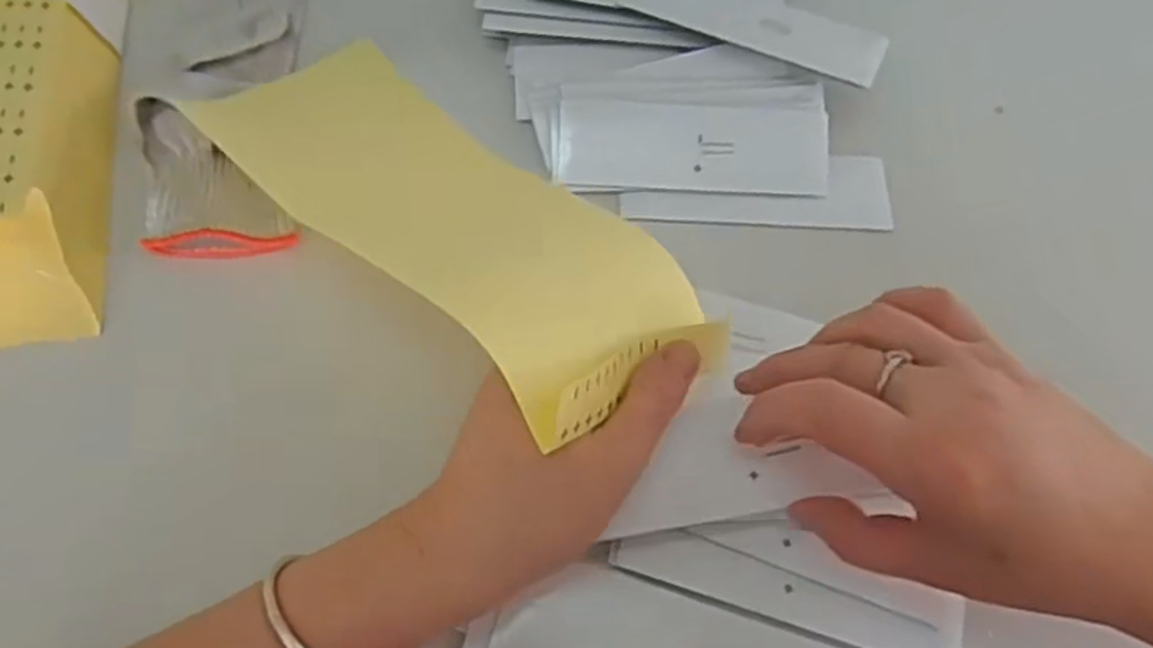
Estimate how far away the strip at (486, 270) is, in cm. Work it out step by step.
Opposite edges: (252, 87), (607, 419)
Physical size ≈ 20.9 cm
Apparent size = √((607 − 252)² + (419 − 87)²) = 486 px
Focal length ≈ 850 px
Depth = focal length × physical size ÷ apparent size = 850 × 20.9 ÷ 486 = 36.6 cm
